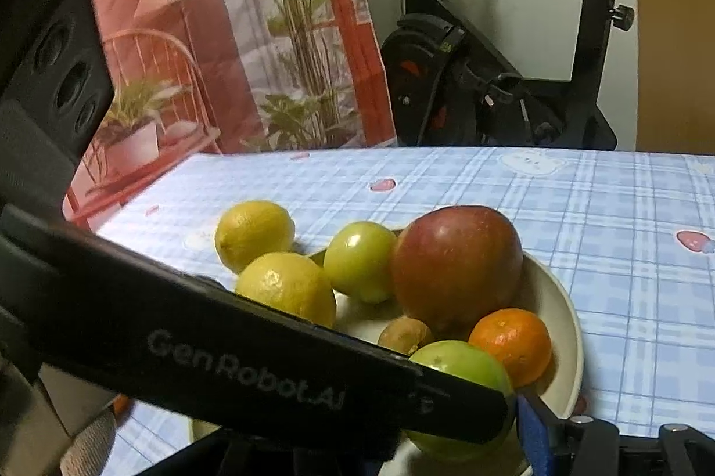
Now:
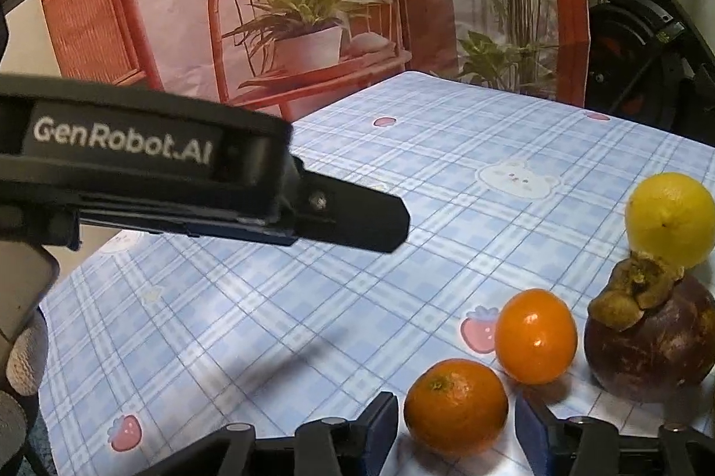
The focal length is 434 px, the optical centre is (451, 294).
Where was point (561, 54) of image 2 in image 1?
[359, 90]
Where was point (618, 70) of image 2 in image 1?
[419, 89]
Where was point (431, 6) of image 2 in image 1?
[227, 83]
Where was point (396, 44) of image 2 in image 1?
[204, 125]
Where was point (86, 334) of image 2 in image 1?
out of view
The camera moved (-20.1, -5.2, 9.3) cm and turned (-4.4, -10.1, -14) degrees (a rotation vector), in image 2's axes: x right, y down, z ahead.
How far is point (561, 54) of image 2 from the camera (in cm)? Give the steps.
In image 1: (359, 90)
Lens distortion: too large to triangulate
Estimated depth ≈ 98.5 cm
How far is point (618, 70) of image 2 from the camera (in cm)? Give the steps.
In image 1: (419, 89)
Lens distortion: too large to triangulate
Estimated depth ≈ 103.6 cm
